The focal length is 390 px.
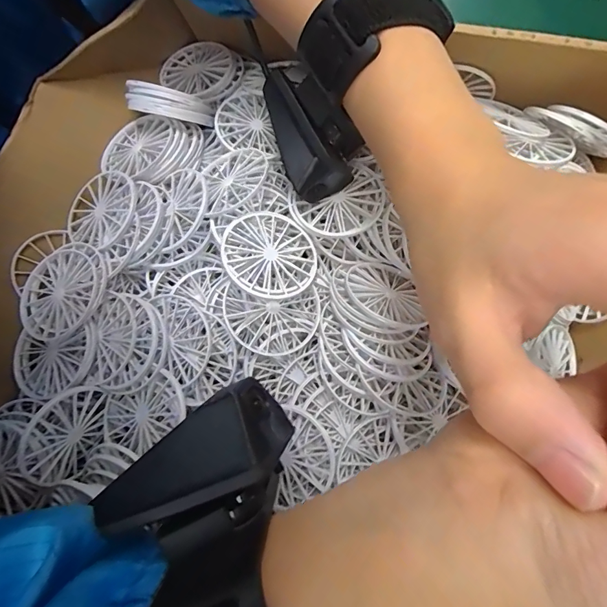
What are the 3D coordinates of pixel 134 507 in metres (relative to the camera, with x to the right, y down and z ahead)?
(-0.057, 0.068, 0.132)

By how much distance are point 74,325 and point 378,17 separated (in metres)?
0.20

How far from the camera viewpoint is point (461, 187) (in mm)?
130

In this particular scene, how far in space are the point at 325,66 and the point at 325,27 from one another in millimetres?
14

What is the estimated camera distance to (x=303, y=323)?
213mm

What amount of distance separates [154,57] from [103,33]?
0.124 ft

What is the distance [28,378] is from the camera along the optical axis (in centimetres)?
21.7

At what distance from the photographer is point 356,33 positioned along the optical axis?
0.515 feet

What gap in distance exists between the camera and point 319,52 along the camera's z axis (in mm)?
170

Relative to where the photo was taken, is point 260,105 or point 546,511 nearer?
point 546,511

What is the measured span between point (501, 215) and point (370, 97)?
0.08m

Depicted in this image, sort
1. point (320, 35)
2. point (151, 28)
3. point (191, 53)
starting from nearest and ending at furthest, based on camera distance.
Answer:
point (320, 35)
point (151, 28)
point (191, 53)

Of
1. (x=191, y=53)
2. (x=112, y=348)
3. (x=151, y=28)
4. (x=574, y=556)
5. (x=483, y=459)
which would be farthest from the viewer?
(x=191, y=53)

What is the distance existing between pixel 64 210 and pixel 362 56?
20.1 centimetres

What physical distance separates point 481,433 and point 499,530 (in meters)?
0.02

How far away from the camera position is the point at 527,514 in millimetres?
86

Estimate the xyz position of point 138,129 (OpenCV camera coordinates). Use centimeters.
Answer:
(-10.7, -11.3, 25.5)

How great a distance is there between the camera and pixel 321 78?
0.17m

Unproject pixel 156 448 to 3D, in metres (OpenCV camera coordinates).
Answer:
(-0.050, 0.049, 0.134)

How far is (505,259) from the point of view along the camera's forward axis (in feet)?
0.34

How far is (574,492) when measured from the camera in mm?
81

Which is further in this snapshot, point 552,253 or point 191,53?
point 191,53
